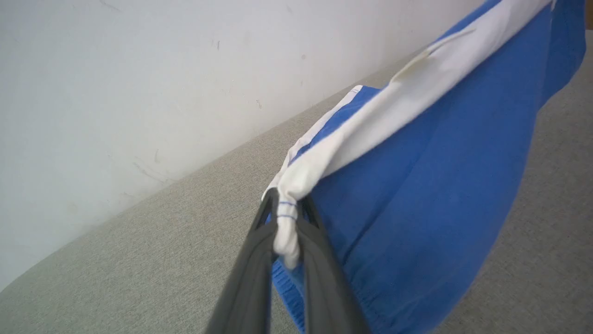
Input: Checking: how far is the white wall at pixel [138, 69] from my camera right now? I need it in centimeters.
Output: 34.1 cm
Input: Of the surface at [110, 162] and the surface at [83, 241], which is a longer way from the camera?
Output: The surface at [110, 162]
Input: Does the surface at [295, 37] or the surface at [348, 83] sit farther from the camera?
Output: The surface at [348, 83]
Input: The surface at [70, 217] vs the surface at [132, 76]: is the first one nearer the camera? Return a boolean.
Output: False
